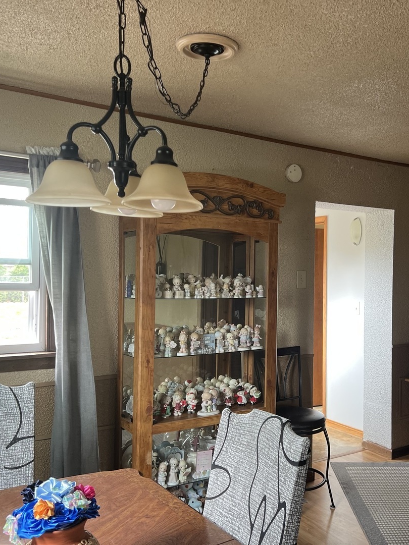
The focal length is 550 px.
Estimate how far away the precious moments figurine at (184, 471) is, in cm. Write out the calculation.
Edges: (183, 459), (183, 483)
True span ≈ 13.8 cm
Apparent span = 483 − 459 = 24 px
Depth = focal length × true span ÷ apparent span = 550 × 13.8 ÷ 24 = 316.2 cm
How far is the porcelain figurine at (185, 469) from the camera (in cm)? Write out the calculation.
Edges: (183, 459), (182, 483)
True span ≈ 13.8 cm
Apparent span = √((183 − 182)² + (483 − 459)²) = 24 px
Depth = focal length × true span ÷ apparent span = 550 × 13.8 ÷ 24 = 316.2 cm
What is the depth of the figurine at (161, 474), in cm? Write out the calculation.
Edges: (165, 461), (163, 487)
True span ≈ 14.4 cm
Apparent span = √((165 − 163)² + (487 − 461)²) = 26 px
Depth = focal length × true span ÷ apparent span = 550 × 14.4 ÷ 26 = 304.6 cm
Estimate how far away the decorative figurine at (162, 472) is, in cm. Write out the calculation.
Edges: (164, 461), (163, 487)
True span ≈ 14.3 cm
Apparent span = √((164 − 163)² + (487 − 461)²) = 26 px
Depth = focal length × true span ÷ apparent span = 550 × 14.3 ÷ 26 = 302.5 cm
